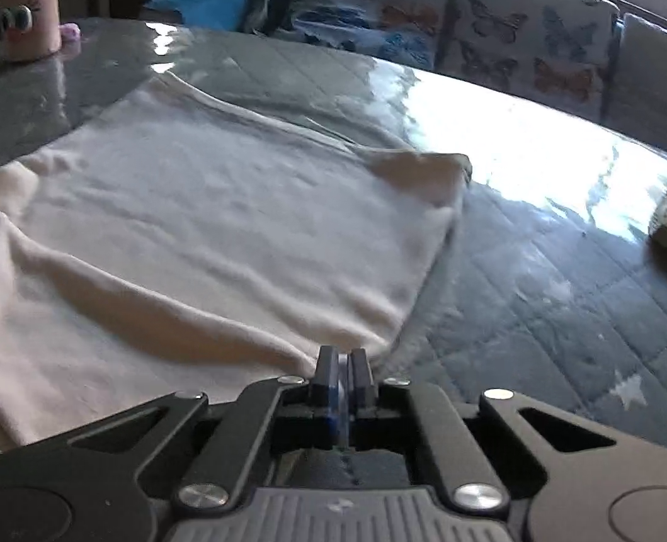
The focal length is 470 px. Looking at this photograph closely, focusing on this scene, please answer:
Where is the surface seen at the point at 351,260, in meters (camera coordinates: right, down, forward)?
(0.010, -0.006, 0.249)

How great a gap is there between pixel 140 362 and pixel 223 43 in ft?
1.572

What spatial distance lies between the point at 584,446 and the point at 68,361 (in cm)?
18.8

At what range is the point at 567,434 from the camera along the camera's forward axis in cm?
7.2

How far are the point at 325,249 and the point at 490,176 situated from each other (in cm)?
16.0

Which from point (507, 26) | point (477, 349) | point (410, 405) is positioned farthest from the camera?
point (507, 26)

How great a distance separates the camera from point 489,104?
45.7cm

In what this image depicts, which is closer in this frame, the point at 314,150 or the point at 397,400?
the point at 397,400

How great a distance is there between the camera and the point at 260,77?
0.443 metres

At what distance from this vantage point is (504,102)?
1.541 feet

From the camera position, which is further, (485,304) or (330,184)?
(330,184)

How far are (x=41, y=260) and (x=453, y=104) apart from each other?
391 mm

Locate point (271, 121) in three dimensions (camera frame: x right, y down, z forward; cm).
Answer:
(-4.9, -11.8, 35.6)

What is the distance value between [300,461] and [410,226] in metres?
0.160

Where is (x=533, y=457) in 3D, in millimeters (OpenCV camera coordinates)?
(31, 29, 64)

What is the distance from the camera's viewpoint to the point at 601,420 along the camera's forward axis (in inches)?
7.20

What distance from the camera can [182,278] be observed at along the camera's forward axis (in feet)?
0.742

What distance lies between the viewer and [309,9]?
1.605 m

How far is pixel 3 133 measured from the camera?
1.064 ft

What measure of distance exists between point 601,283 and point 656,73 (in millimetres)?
1620

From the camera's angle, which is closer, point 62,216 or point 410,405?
point 410,405

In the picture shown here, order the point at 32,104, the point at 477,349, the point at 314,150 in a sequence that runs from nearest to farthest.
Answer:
1. the point at 477,349
2. the point at 314,150
3. the point at 32,104

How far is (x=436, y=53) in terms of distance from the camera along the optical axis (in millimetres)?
1567
